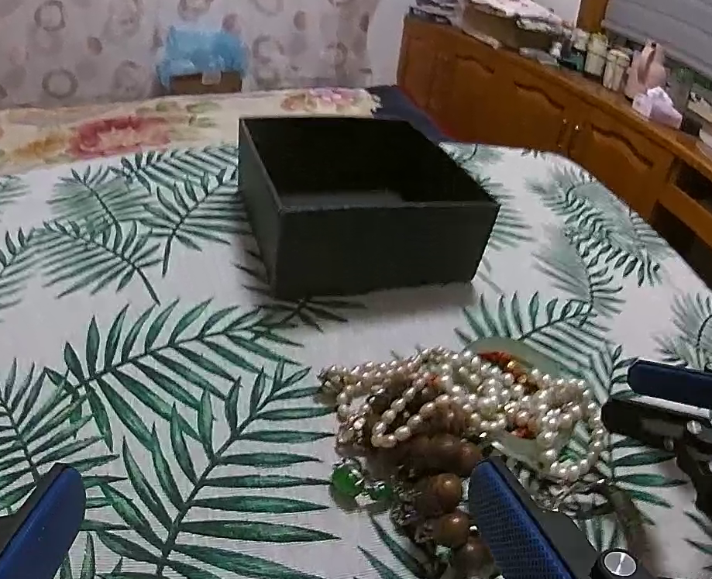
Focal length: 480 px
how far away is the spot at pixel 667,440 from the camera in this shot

approximately 16.7 cm

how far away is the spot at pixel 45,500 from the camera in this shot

approximately 7.7 cm

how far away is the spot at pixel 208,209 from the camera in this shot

approximately 31.4 cm

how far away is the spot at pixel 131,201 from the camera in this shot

approximately 31.0 cm

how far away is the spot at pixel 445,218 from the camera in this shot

approximately 25.3 cm

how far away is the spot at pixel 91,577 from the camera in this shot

approximately 12.6 cm

